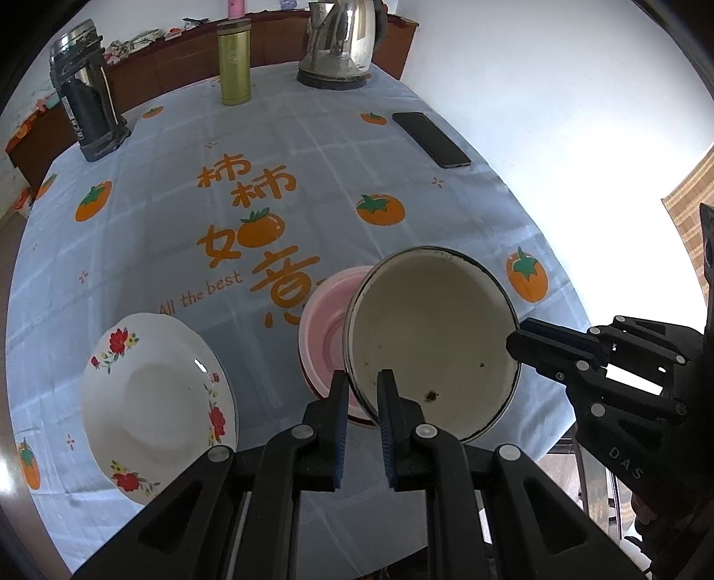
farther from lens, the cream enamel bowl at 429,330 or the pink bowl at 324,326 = The pink bowl
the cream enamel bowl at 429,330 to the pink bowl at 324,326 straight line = 9.1 cm
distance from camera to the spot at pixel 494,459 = 6.7 cm
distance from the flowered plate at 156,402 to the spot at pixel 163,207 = 25.2 cm
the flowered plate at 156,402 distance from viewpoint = 19.8 cm
